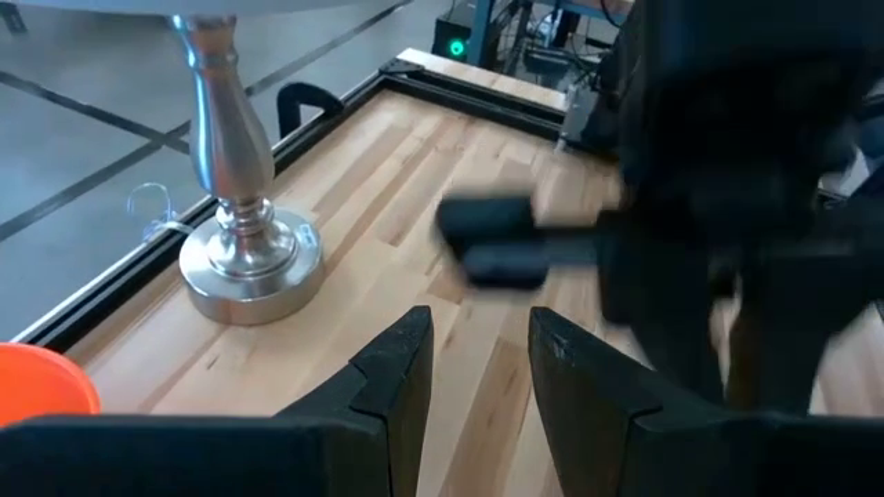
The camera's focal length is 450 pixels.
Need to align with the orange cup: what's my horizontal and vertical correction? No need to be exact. 24 cm to the left and 10 cm down to line up with the orange cup.
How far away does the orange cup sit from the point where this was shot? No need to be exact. 25 cm.
